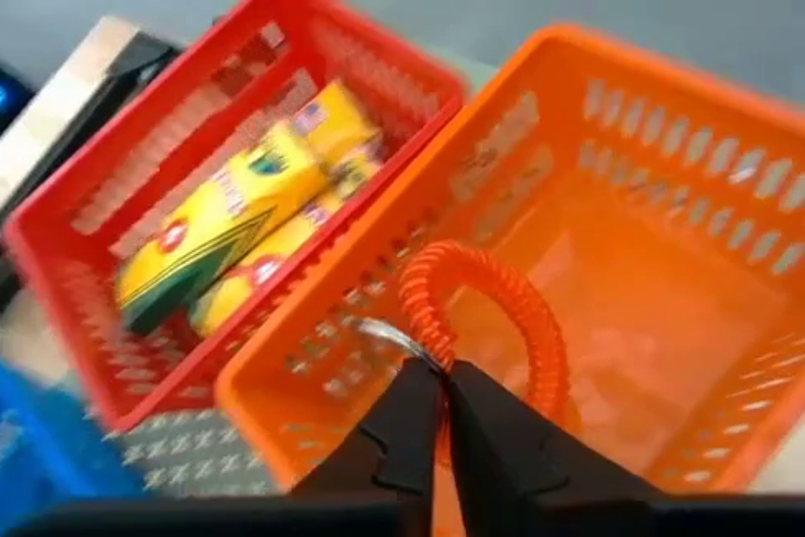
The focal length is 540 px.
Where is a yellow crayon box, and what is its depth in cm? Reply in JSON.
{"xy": [270, 178], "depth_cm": 19.7}
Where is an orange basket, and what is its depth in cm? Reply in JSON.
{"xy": [705, 221], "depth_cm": 17.1}
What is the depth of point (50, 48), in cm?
226.2
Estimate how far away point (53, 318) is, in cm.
18.2
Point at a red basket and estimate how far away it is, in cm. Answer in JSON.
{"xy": [285, 46], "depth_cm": 23.1}
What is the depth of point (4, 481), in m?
0.23
